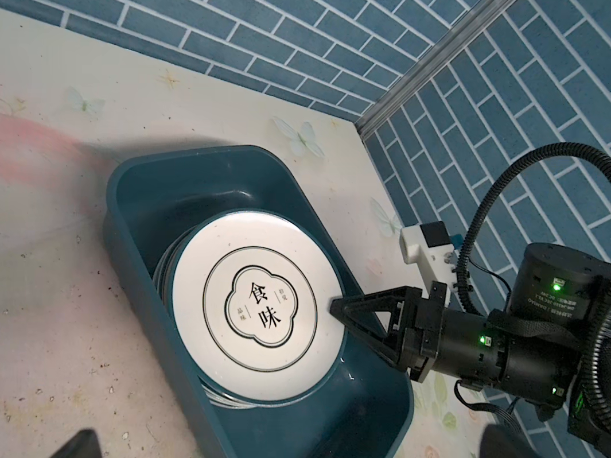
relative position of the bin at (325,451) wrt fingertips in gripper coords 4.3 cm right, 30.8 cm down, 20.7 cm forward
